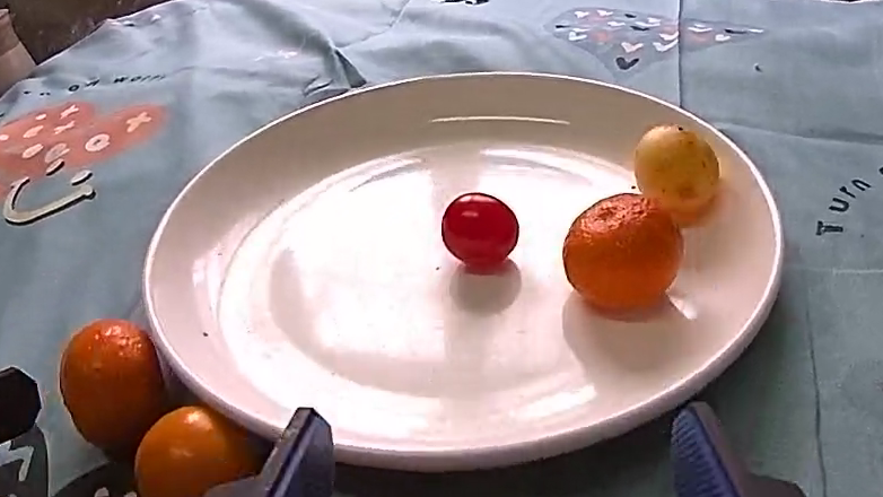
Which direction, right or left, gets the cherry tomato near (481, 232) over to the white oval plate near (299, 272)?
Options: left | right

left

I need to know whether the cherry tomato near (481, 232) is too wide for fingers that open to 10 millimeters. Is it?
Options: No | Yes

Yes

